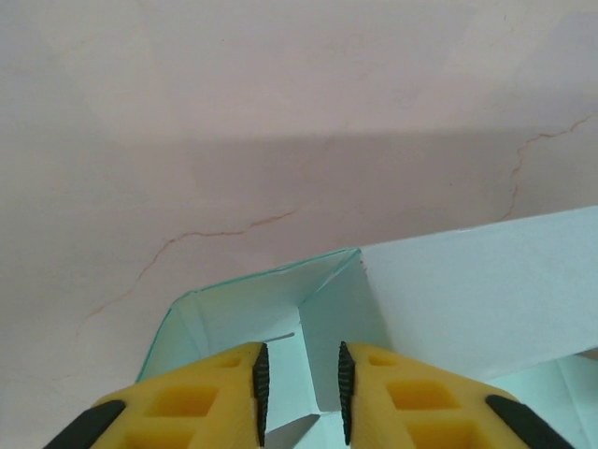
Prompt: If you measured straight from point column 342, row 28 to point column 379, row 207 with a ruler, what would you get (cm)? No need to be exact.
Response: Roughly 14cm in a straight line.

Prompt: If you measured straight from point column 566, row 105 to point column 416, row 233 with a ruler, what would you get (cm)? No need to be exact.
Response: Roughly 16cm in a straight line.

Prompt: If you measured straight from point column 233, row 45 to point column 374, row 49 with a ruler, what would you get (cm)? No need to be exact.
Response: Roughly 10cm in a straight line.

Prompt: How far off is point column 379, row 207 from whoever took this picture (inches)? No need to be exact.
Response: Approximately 9in.

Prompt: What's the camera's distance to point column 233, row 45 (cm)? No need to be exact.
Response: It's about 24cm away.

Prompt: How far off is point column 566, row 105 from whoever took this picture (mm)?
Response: 266mm from the camera.

